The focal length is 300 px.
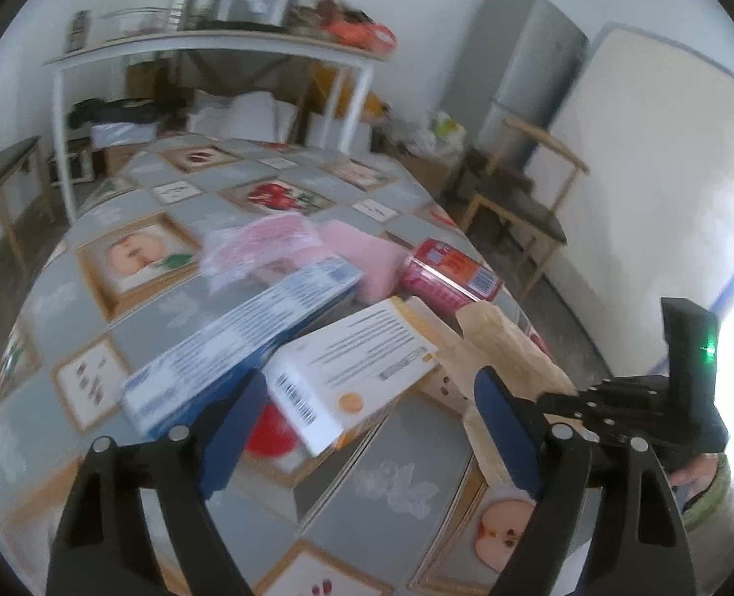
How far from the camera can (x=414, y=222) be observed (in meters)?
0.45

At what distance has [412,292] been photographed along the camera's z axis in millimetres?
300

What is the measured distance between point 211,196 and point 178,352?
11.11 inches

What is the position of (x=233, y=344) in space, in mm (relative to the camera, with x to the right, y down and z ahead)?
(-78, 27, 162)

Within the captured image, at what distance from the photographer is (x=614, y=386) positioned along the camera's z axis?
0.618ft

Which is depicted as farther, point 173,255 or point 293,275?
point 173,255

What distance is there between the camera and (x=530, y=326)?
334 mm

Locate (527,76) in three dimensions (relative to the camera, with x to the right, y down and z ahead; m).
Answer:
(0.995, -1.380, 1.305)

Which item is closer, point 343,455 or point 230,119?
point 343,455

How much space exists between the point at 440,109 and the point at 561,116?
3.073 feet

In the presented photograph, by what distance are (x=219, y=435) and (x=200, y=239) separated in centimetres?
26.7

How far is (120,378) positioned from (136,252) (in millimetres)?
146

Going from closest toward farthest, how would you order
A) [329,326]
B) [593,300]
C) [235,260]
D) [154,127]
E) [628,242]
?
[329,326], [235,260], [154,127], [628,242], [593,300]

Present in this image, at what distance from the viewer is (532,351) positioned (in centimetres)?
20.7

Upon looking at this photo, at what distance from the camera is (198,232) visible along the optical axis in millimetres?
291

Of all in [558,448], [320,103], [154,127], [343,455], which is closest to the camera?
[558,448]

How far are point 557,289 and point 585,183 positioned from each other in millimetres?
639

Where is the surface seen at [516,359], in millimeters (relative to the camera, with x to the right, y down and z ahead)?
(114, 47, 208)

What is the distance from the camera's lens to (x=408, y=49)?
5.233ft

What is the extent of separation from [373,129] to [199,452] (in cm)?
192.4

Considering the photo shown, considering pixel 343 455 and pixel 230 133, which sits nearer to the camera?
pixel 343 455

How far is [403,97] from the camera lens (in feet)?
6.17

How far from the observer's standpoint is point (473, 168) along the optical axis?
146.5cm
